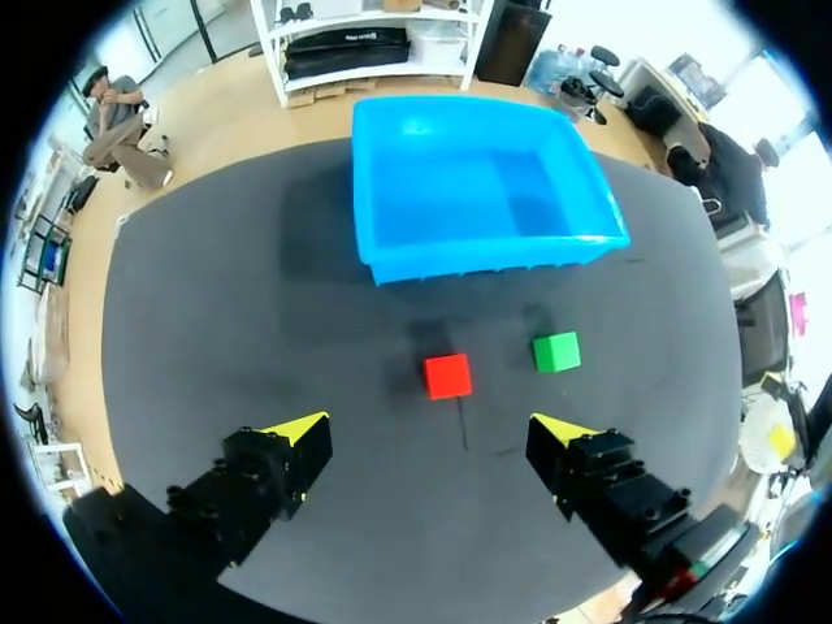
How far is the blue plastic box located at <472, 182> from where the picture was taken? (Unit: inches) 10.0 inches
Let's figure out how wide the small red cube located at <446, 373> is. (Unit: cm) 3.1 centimetres
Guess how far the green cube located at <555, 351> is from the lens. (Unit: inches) 8.0 inches
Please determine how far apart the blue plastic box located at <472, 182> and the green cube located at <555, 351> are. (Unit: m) 0.182 metres
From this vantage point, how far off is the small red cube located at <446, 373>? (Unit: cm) 19.1 centimetres
